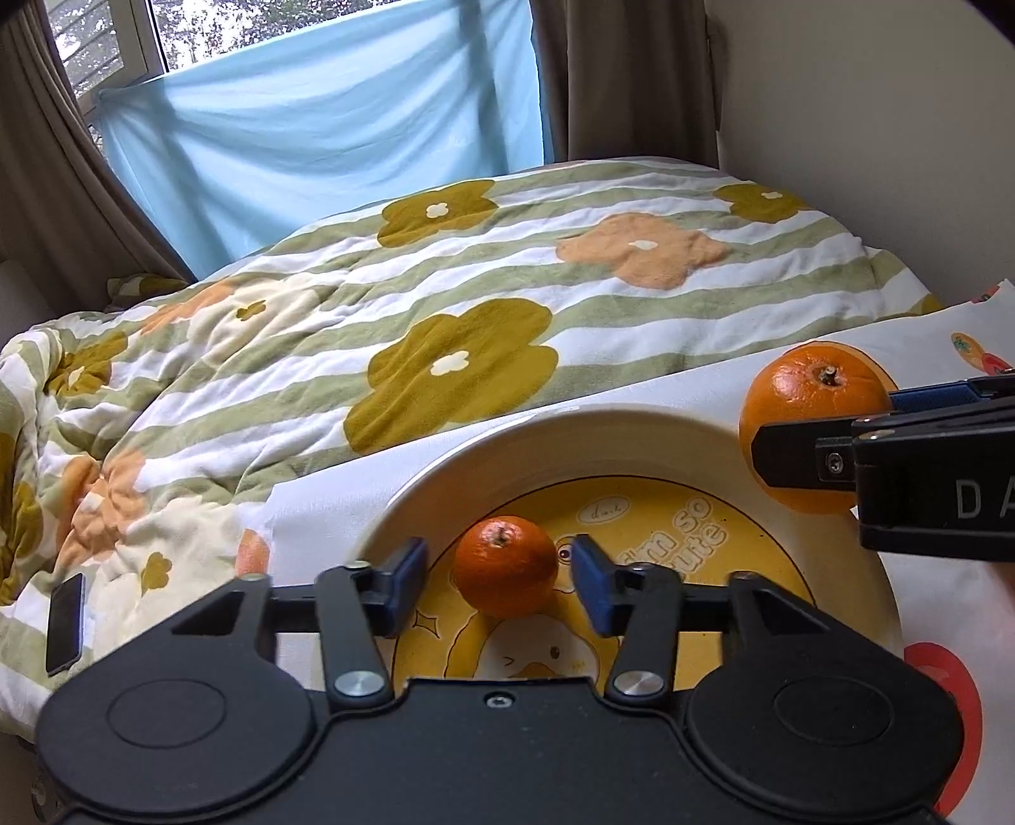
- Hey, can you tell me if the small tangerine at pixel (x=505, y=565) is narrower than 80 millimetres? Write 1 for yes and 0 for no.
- 1
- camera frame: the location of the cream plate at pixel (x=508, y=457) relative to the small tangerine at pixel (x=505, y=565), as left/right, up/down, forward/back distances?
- 2 millimetres to the right, 34 millimetres up, 39 millimetres forward
